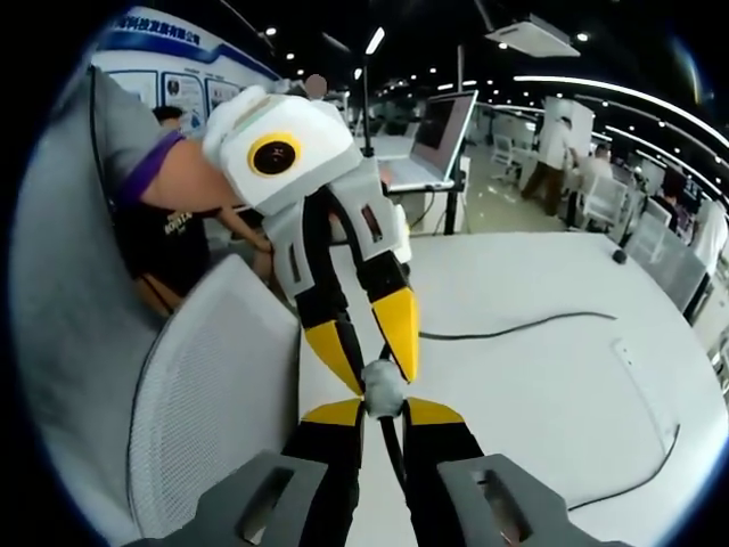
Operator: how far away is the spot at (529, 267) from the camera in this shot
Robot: about 19.9 inches
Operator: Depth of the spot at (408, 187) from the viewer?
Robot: about 20.4 inches
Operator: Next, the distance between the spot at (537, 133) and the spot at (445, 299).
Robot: about 212.1 inches
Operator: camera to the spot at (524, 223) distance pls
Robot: about 99.1 inches
